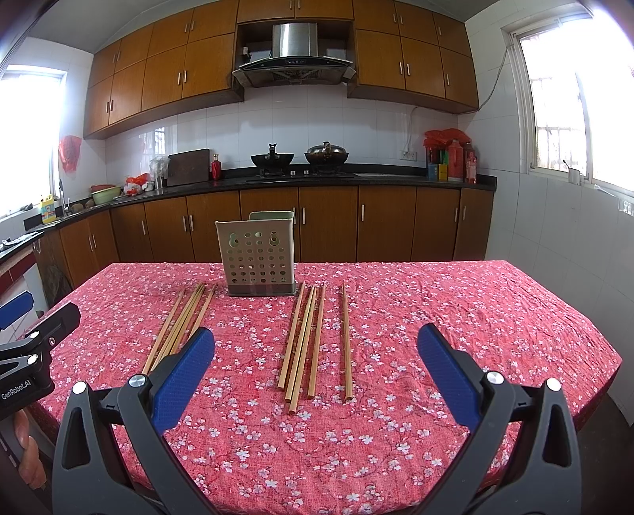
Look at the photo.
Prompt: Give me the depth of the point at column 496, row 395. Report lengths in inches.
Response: 2.0 in.

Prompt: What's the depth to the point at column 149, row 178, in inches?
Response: 67.6 in.

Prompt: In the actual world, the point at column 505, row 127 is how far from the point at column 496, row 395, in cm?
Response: 201.0 cm.

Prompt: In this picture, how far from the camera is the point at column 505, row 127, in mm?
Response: 1194 mm.

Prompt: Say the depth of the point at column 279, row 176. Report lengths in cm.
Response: 156.2 cm.

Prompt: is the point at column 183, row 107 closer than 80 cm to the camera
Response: No.

